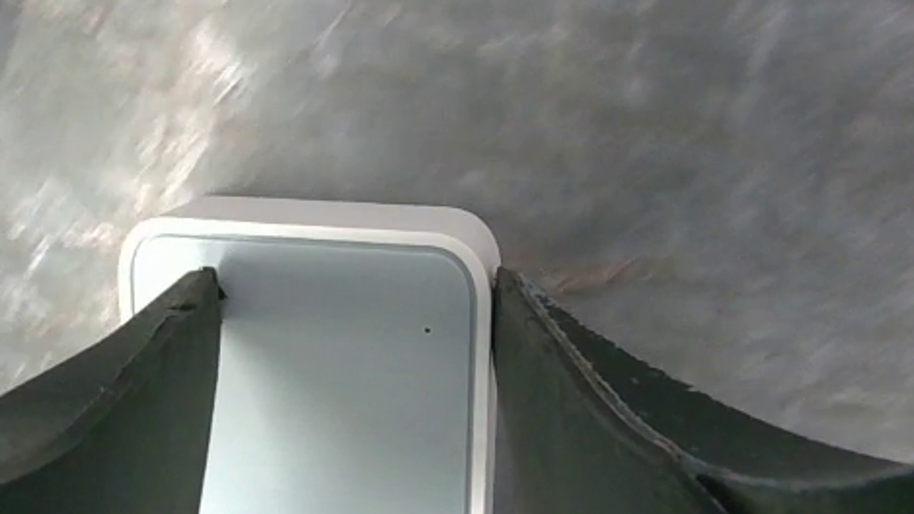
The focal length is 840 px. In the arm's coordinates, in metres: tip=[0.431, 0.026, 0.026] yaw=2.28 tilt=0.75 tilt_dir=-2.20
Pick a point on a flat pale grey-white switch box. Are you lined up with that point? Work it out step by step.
Flat pale grey-white switch box: pixel (342, 442)
Spot straight below the gripper: (357, 286)
Gap right in the picture: about -0.002 m
Gap up in the picture: about -0.026 m
Picture right, in the arm's axes = (cos(yaw), sin(yaw)) = (cos(2.28), sin(2.28)) = (-0.651, 0.759)
Picture up, in the arm's axes = (-sin(yaw), cos(yaw)) = (-0.759, -0.651)
Move = gap right * picture right + gap up * picture up = -0.002 * (-0.651, 0.759) + (-0.026) * (-0.759, -0.651) = (0.021, 0.015) m
Goal = tip + move = (0.431, 0.026) + (0.021, 0.015) = (0.452, 0.041) m
Length of the move = sqrt(0.021^2 + 0.015^2) = 0.026 m
Lined up (within 0.02 m)? 0.026 >= 0.02, so no
